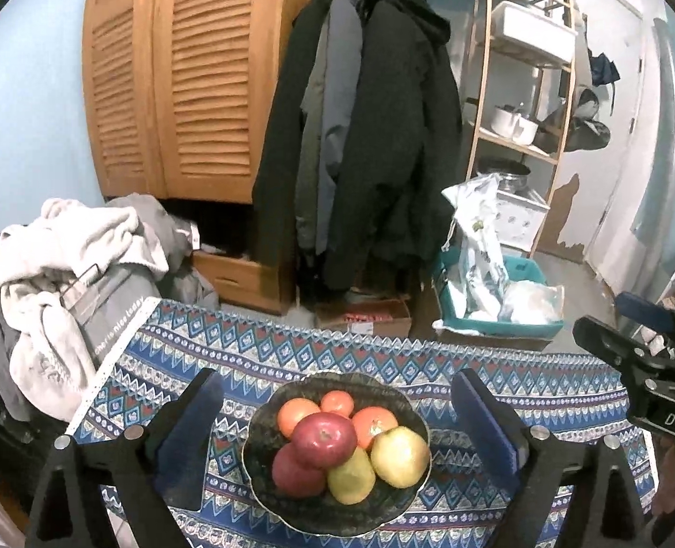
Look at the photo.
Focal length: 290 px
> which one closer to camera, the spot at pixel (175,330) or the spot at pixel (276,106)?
spot at pixel (175,330)
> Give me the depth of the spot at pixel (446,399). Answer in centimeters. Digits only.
40.2
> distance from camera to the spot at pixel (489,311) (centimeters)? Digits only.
63.7
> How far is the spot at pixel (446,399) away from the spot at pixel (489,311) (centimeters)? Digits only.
32.6
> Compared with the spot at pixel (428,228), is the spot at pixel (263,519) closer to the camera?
yes
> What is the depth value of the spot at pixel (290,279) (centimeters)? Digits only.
96.9
